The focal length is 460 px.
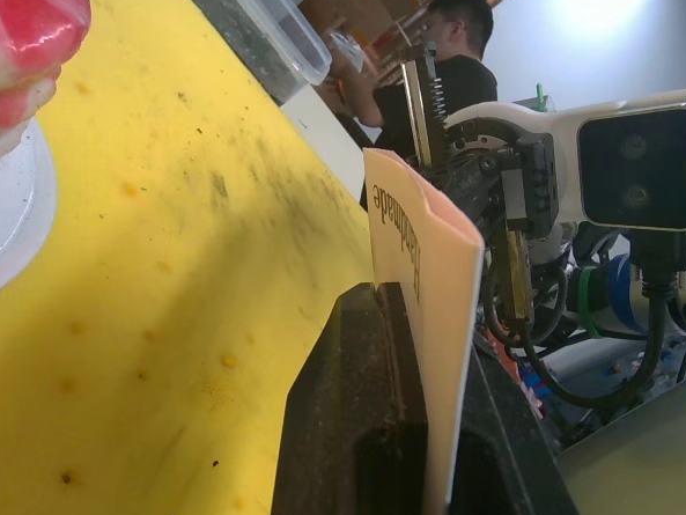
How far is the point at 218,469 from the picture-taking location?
0.480 feet

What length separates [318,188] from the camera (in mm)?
365

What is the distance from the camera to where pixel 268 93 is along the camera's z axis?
1.380 feet

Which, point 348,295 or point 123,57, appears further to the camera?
point 123,57

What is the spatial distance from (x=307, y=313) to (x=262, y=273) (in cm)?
3.5

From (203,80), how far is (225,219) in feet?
0.396

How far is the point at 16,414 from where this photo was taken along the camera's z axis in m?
0.109

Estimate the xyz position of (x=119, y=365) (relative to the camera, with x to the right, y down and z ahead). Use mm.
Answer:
(-68, 33, 138)

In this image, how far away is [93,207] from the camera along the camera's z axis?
0.165m

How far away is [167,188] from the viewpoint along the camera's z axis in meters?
0.207

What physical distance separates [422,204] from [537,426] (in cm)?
3.5

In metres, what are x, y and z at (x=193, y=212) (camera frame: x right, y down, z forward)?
(-0.070, -0.021, 0.213)

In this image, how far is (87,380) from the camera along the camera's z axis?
0.127 m

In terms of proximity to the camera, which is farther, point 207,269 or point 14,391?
point 207,269

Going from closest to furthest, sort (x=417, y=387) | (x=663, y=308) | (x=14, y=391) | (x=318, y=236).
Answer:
(x=417, y=387)
(x=14, y=391)
(x=663, y=308)
(x=318, y=236)

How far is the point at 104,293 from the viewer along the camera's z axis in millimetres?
149

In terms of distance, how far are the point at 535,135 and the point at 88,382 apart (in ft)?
0.586

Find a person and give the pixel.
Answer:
(441, 54)
